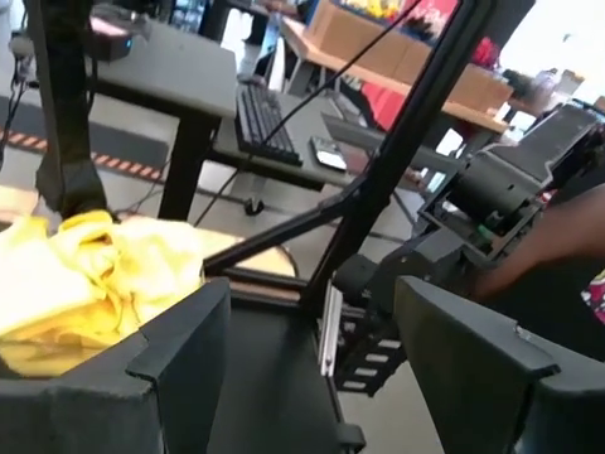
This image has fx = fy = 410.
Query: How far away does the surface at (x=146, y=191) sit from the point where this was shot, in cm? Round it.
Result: About 204 cm.
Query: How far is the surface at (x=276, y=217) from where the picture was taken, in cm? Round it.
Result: I'd estimate 238 cm.
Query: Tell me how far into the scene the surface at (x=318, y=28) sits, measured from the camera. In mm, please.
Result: Depth: 1981 mm.
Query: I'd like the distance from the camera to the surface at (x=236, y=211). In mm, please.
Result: I'd estimate 2271 mm.
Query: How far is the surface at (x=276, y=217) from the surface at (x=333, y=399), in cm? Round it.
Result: About 186 cm apart.
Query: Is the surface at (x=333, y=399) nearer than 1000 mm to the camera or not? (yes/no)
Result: yes
